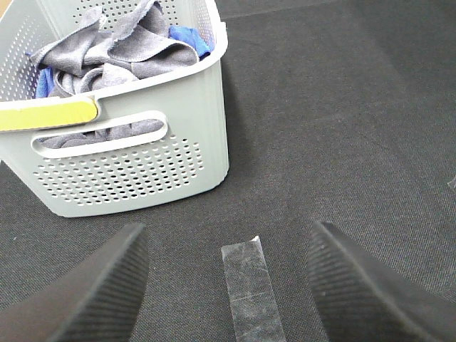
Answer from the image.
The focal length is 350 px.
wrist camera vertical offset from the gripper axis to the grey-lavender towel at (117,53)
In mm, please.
Nudge it 33 mm up.
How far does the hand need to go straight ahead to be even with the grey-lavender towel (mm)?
Estimated 377 mm.
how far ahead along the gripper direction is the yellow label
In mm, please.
Still 182 mm.
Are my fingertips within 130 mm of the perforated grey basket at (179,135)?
no
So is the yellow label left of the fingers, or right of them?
My answer: left.
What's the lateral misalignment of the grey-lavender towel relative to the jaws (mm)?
Around 137 mm to the left.
